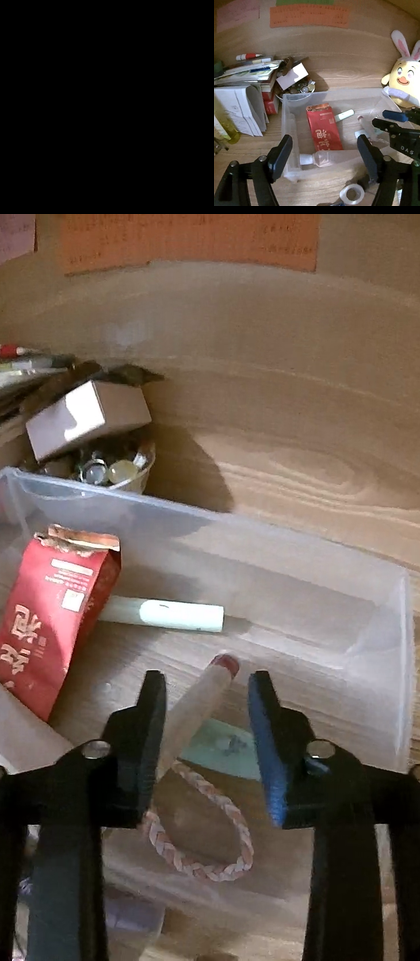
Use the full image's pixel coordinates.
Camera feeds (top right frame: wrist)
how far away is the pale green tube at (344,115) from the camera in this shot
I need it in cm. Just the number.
27.1
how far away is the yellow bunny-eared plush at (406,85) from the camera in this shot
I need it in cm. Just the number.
26.4
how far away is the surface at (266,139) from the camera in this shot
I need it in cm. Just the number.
22.8
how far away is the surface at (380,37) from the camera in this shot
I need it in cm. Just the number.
27.4
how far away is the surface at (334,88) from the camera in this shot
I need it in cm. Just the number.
38.3
